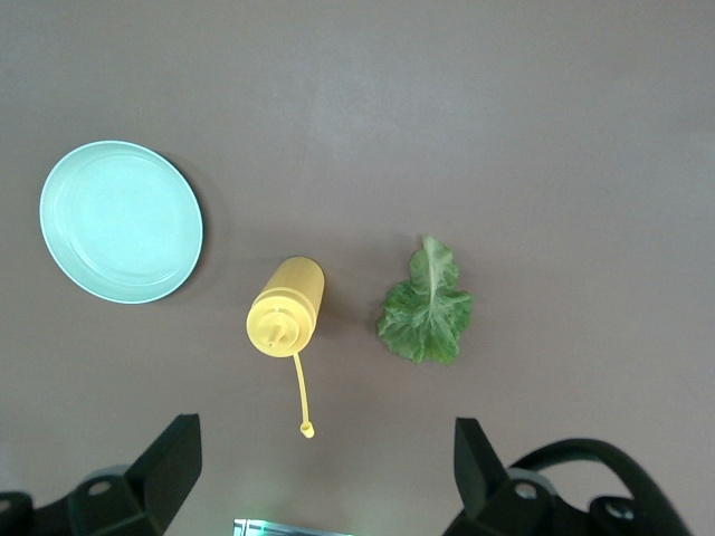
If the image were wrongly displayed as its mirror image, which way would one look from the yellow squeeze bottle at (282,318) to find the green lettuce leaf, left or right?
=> Left.
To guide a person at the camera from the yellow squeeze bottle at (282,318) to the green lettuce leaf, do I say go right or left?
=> Right.
